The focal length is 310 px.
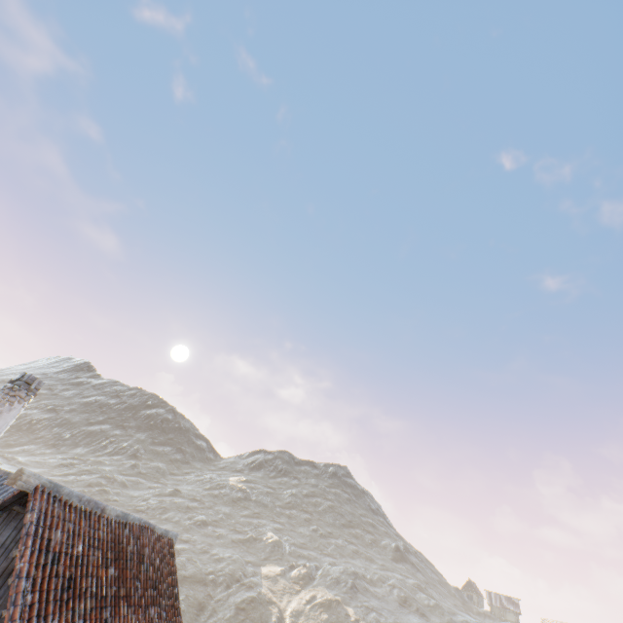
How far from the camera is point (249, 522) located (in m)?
63.7

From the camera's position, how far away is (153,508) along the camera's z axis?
2192 inches

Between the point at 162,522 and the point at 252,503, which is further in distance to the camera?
the point at 252,503

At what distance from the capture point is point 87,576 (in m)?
7.02

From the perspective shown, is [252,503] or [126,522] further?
[252,503]

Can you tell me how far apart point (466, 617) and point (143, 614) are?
7536cm

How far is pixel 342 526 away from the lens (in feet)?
261

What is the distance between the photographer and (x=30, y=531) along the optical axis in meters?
5.96

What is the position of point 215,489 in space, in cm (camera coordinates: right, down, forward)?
(-2307, 4274, 7494)

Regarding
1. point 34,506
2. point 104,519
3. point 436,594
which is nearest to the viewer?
point 34,506

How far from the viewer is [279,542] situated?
56781mm

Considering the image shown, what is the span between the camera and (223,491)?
245 ft

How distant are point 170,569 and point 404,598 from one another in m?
58.9

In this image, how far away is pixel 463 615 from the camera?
189 ft

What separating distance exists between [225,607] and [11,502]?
136 ft

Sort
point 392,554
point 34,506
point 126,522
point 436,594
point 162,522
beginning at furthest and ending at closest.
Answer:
1. point 392,554
2. point 436,594
3. point 162,522
4. point 126,522
5. point 34,506

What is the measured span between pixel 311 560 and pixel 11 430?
255ft

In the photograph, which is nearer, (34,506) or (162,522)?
(34,506)

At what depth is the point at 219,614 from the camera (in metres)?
34.1

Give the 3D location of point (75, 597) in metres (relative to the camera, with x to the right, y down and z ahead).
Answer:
(-4.93, 5.96, 6.50)

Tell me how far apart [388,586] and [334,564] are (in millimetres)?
9759

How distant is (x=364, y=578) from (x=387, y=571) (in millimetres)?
11692

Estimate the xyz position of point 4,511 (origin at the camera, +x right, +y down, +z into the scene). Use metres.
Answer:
(-6.29, 4.10, 6.38)
